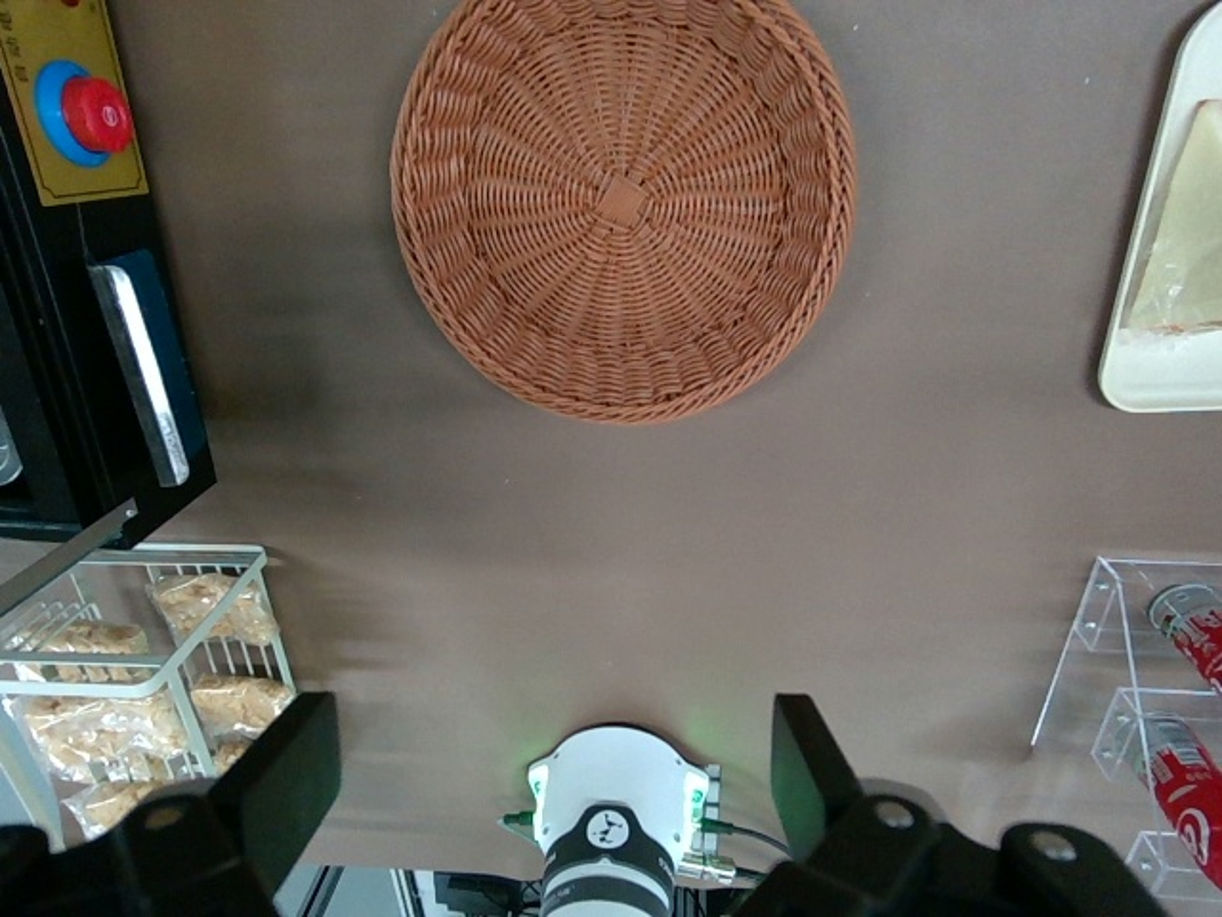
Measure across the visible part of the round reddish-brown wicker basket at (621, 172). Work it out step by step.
Actual size ≈ 29.3 cm
Opposite edges: (394, 212), (852, 212)
Apparent size = 852 - 394 = 458 px
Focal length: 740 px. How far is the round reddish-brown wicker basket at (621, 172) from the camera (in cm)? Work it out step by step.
Distance from the camera = focal length * actual size / apparent size = 740 * 29.3 / 458 = 47.3 cm
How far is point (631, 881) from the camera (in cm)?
60.9
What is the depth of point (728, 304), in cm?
53.0
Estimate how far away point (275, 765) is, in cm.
12.1
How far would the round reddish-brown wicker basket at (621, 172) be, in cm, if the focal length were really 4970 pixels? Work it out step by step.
Distance from the camera = focal length * actual size / apparent size = 4970 * 29.3 / 458 = 317.9 cm
